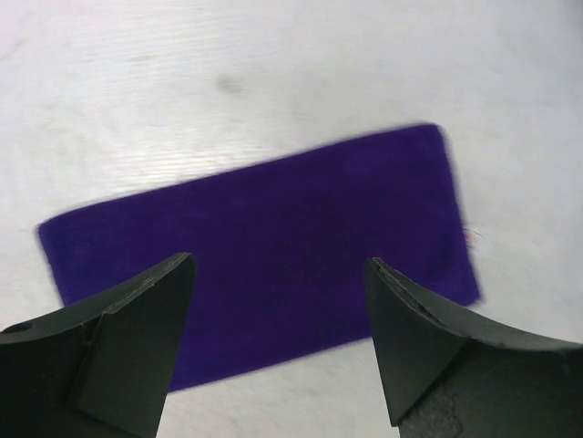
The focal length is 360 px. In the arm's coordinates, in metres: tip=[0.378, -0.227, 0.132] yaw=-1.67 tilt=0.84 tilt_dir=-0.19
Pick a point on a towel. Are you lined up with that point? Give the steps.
Towel: pixel (265, 246)
Where the gripper would land if it went straight down: (270, 238)
Offset right in the image ~ -0.004 m
Offset up in the image ~ -0.006 m
Image right, in the arm's axes = (cos(yaw), sin(yaw)) = (cos(-1.67), sin(-1.67)) = (-0.099, -0.995)
Image up, in the arm's axes = (-sin(yaw), cos(yaw)) = (0.995, -0.099)
Move = offset right * image right + offset up * image up = -0.004 * (-0.099, -0.995) + (-0.006) * (0.995, -0.099) = (-0.006, 0.005) m
Goal = tip + move = (0.378, -0.227) + (-0.006, 0.005) = (0.372, -0.222) m
Distance to move = sqrt((-0.006)**2 + 0.005**2) = 0.008 m
Lined up (within 0.02 m)? 0.008 < 0.02, so yes
